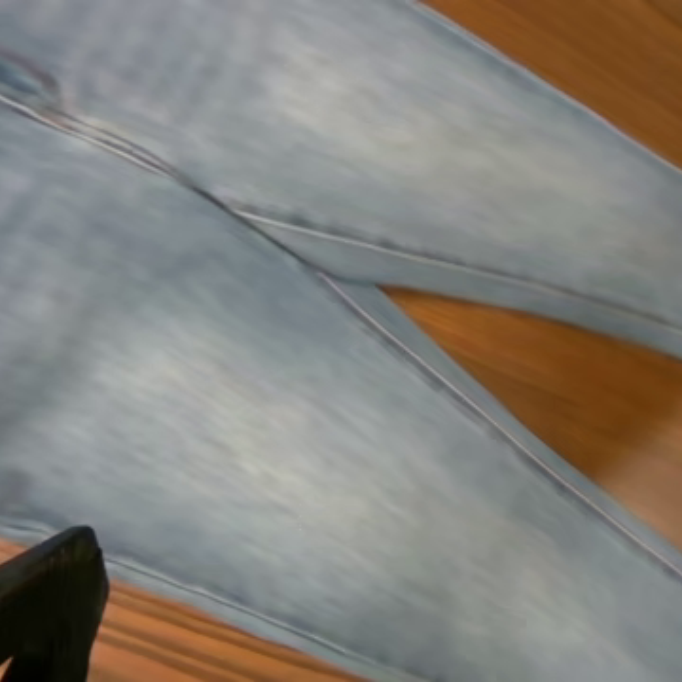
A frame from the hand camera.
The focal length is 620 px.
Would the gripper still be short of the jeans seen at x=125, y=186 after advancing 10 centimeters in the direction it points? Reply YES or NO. YES
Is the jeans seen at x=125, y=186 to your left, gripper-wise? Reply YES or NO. YES
